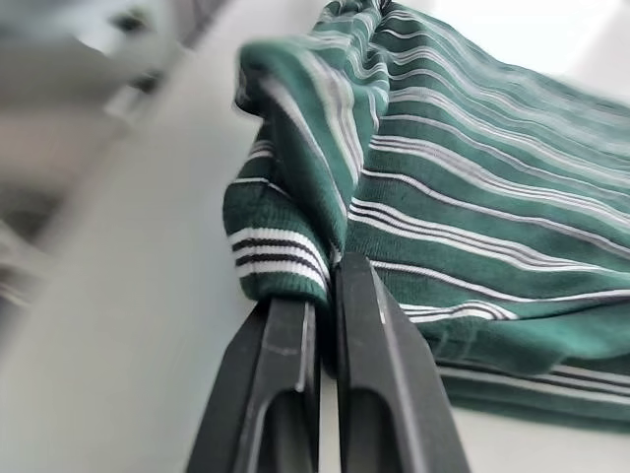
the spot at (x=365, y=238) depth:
4 inches
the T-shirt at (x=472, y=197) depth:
5 inches
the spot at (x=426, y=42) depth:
7 inches
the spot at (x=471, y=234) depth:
5 inches
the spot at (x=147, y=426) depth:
4 inches
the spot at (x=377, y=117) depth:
5 inches
